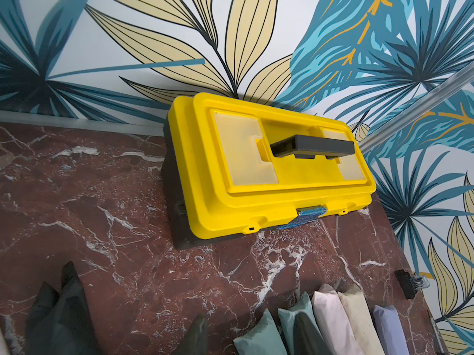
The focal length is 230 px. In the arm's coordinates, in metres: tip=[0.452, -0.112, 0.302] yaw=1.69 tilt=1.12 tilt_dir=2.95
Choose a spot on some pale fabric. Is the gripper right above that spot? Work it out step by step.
Pale fabric: pixel (330, 314)
Going straight down, the gripper lands at: (136, 337)
Error right in the picture ≈ 0.322 m
Error up in the picture ≈ 0.038 m
Picture right, in the arm's axes = (cos(yaw), sin(yaw)) = (cos(1.69), sin(1.69)) = (-0.119, 0.993)
Picture up, in the arm's axes = (-sin(yaw), cos(yaw)) = (-0.993, -0.119)
Move = error right × picture right + error up × picture up = 0.322 × (-0.119, 0.993) + 0.038 × (-0.993, -0.119) = (-0.076, 0.315) m
Goal = tip + move = (0.452, -0.112) + (-0.076, 0.315) = (0.376, 0.203) m
Distance to move = √((-0.076)² + 0.315²) = 0.324 m
Lined up (within 0.02 m)? 0.324 ≥ 0.02, so no
